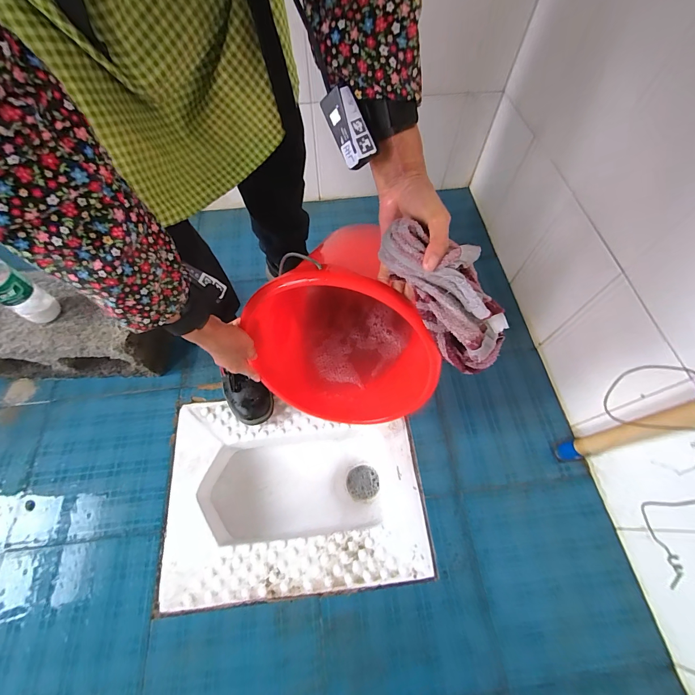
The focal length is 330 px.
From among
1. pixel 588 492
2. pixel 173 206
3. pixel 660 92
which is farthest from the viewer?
pixel 588 492

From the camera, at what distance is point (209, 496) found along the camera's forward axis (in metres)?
0.691

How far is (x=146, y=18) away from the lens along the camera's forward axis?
330 millimetres

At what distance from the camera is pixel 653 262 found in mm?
520

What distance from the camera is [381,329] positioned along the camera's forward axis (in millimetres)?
654

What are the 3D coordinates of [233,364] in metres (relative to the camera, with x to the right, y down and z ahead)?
(-0.163, 0.025, 0.470)

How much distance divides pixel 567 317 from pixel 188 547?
2.929 feet

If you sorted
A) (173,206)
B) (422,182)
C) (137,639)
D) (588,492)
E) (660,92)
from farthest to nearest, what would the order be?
(588,492) → (137,639) → (660,92) → (173,206) → (422,182)

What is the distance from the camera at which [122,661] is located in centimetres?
54.5

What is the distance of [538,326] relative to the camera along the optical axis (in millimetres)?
788

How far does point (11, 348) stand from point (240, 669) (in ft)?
2.403

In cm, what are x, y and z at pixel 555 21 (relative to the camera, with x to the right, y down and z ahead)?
(40.6, -63.6, 64.2)

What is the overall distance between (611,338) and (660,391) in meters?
0.121

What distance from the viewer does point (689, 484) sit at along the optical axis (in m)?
0.517

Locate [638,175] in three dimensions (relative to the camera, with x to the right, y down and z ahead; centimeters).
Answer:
(47.7, -28.2, 54.0)

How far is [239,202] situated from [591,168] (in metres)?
0.973

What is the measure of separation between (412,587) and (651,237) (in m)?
0.716

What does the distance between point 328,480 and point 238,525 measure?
21.9 cm

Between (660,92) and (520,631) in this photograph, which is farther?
(520,631)

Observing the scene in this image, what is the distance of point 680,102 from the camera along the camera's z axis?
47.8 centimetres

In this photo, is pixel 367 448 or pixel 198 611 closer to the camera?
pixel 198 611

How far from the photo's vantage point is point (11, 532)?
630 millimetres

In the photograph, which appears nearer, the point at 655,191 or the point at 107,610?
the point at 655,191
